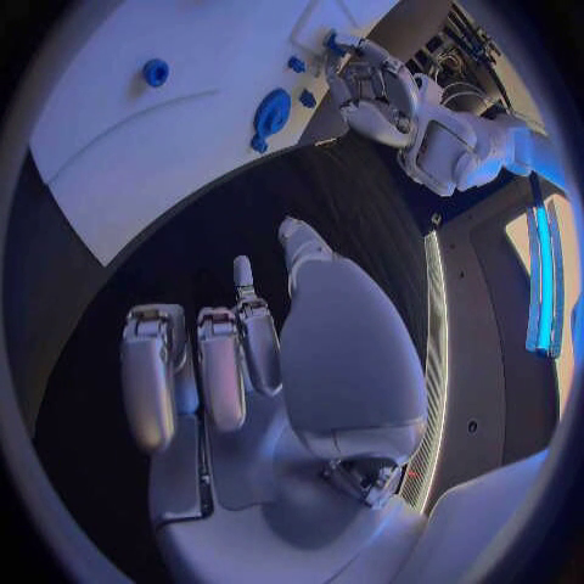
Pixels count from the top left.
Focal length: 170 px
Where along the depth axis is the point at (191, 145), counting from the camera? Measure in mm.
The camera is 124 mm from the point at (191, 145).

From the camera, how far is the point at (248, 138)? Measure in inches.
7.5 in or so.

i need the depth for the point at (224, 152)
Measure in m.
Around 0.176 m.

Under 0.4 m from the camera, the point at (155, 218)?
yes

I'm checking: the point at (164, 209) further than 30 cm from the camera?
no

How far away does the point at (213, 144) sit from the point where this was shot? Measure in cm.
About 14.9 cm.

